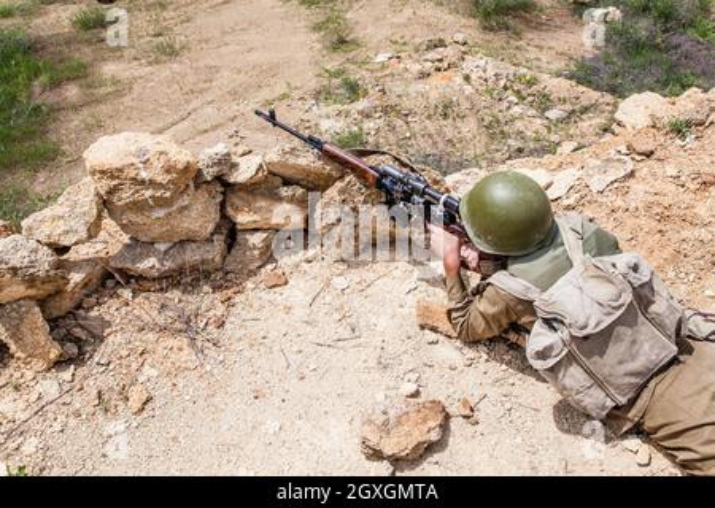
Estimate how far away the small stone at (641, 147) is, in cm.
494.5
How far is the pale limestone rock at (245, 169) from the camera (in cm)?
410.0
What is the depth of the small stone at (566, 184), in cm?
480.9
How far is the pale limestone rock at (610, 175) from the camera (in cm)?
481.2
